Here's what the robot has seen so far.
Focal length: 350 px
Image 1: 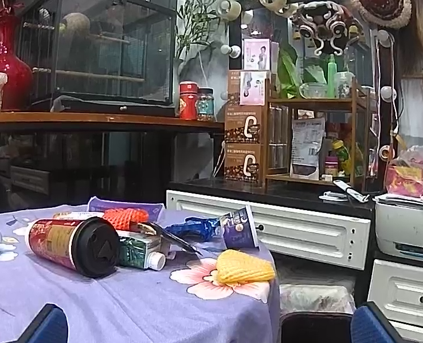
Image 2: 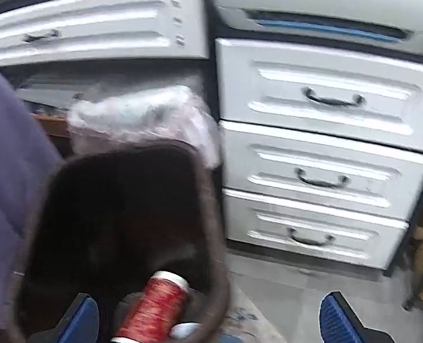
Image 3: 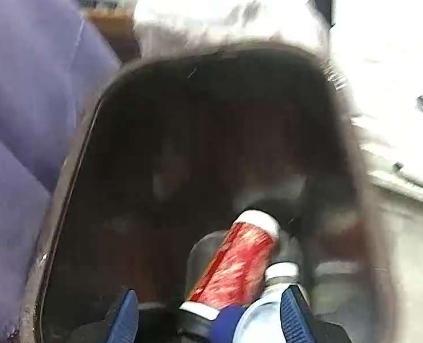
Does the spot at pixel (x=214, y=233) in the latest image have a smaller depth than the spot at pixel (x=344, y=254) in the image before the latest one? yep
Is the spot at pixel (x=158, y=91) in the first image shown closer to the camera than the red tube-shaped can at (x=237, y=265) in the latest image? nope
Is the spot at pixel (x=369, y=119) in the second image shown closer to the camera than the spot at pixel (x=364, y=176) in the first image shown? yep
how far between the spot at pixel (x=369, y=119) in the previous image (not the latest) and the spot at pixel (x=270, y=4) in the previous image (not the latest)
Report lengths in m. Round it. 0.28 metres
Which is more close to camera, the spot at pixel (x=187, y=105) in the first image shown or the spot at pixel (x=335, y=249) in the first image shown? the spot at pixel (x=335, y=249) in the first image shown
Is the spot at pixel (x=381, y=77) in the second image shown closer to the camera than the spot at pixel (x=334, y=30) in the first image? yep
